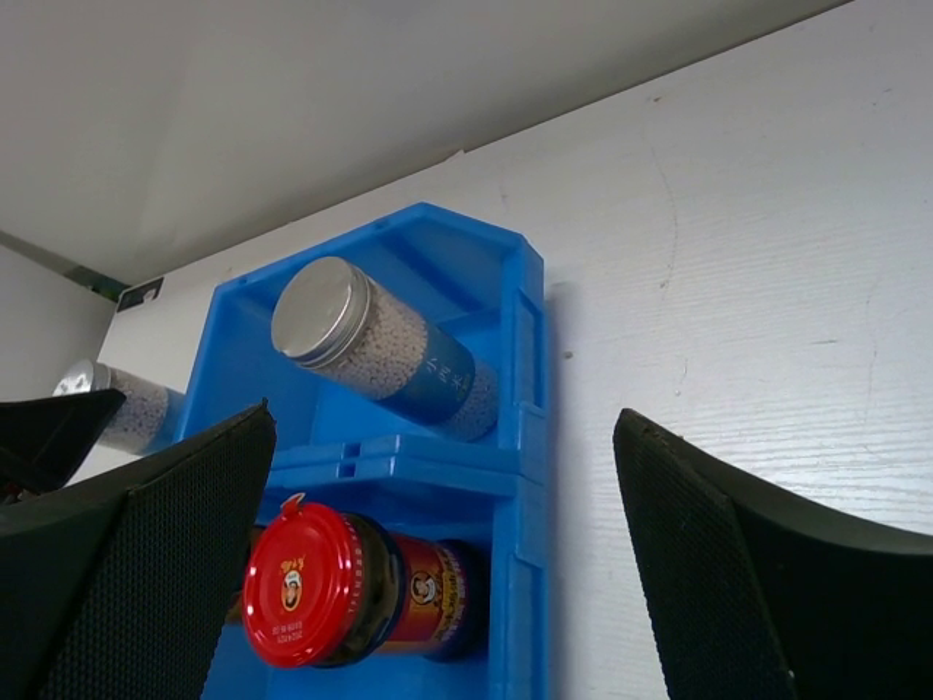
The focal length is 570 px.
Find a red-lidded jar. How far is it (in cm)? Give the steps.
Location: (338, 589)
Endpoints: (365, 518), (365, 656)
Size in the image = 656 − 518 = 138 px
Actual size ≈ 5.7 cm
Distance from the camera = focal length × actual size / size in the image = 570 × 5.7 / 138 = 23.5 cm
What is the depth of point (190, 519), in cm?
10.5
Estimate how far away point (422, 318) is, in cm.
32.2
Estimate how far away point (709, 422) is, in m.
0.31
